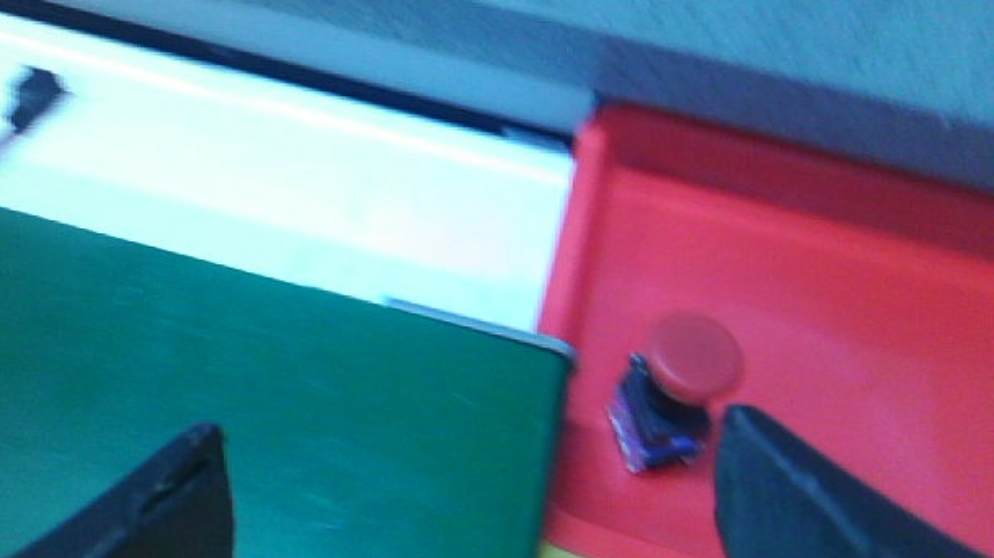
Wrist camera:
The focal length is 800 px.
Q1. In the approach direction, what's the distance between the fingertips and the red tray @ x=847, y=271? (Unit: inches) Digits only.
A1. 12.4

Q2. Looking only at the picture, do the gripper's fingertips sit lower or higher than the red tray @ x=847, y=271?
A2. lower

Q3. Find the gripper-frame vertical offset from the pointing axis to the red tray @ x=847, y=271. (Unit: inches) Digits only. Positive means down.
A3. 3.6

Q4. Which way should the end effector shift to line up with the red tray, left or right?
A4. right

